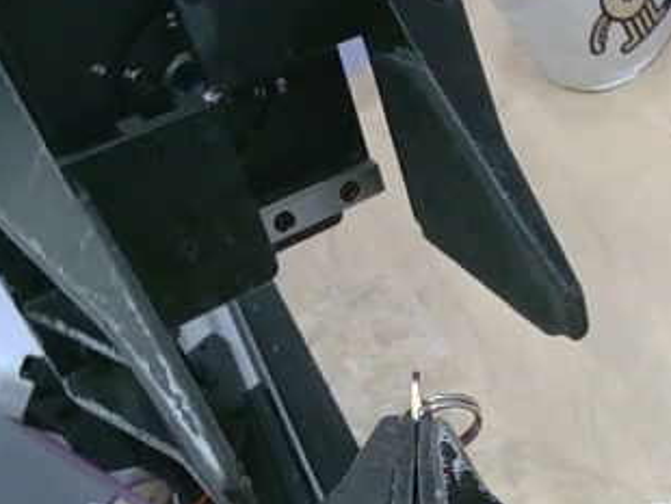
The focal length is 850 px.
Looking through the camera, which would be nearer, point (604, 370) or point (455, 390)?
point (604, 370)

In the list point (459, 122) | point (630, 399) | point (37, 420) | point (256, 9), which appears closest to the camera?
point (459, 122)

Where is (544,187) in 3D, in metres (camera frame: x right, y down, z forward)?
(0.132, -0.041, 0.532)

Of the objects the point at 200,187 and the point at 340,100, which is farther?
the point at 340,100

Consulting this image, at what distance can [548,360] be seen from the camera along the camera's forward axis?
0.45 metres

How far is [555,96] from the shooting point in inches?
22.61

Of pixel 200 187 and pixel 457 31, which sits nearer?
pixel 457 31

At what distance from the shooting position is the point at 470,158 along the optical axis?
176mm

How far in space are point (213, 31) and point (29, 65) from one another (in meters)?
0.04

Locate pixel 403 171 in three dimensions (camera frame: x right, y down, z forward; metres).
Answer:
(0.017, -0.020, 0.216)

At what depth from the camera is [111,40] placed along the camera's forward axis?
20.0 cm

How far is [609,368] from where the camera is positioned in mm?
427

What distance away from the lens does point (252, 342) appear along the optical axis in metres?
0.62

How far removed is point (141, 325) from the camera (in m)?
0.16

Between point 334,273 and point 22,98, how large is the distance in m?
0.44

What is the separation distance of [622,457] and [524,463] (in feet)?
0.17

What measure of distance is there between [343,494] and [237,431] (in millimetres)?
456

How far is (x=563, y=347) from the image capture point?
452mm

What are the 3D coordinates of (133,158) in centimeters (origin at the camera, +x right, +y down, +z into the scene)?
(-4.5, -2.1, 20.1)

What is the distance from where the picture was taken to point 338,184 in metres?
0.23

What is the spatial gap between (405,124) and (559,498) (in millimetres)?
268

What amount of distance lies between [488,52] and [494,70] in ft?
0.08

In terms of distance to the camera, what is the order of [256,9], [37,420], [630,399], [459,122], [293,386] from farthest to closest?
[293,386] → [37,420] → [630,399] → [256,9] → [459,122]
